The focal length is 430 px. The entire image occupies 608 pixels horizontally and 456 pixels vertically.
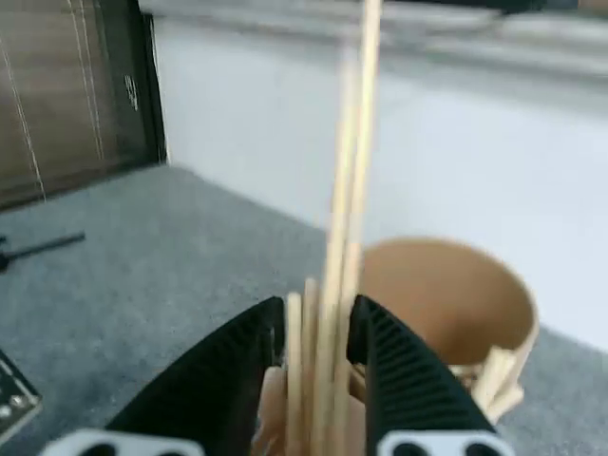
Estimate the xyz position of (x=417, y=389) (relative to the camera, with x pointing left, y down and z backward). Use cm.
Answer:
(-2.1, 3.3, -8.8)

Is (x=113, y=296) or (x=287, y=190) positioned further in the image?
(x=287, y=190)

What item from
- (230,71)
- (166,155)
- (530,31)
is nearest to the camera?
(530,31)

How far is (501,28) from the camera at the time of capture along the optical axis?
326 millimetres

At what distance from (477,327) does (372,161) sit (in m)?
0.29

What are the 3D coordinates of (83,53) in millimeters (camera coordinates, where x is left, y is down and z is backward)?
(319, -240, -589)

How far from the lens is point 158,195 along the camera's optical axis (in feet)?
1.83

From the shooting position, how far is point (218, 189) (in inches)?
23.21

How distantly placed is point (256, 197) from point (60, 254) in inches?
10.14

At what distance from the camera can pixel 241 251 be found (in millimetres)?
470

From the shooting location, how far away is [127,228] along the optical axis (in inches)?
19.24

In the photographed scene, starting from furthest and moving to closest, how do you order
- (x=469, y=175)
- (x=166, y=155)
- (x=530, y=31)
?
1. (x=166, y=155)
2. (x=469, y=175)
3. (x=530, y=31)

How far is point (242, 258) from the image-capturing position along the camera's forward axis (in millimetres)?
458

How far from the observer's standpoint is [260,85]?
53.0cm

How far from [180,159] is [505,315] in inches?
24.30

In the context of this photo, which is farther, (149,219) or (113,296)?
(149,219)

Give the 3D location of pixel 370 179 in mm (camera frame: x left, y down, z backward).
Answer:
(-61, -55, -480)

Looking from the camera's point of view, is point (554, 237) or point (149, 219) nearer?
point (554, 237)

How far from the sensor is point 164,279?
1.372ft

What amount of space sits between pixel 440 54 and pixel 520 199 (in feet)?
0.48

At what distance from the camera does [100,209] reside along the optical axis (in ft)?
1.70

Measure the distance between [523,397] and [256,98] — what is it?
0.43 metres

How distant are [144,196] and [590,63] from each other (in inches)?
19.31
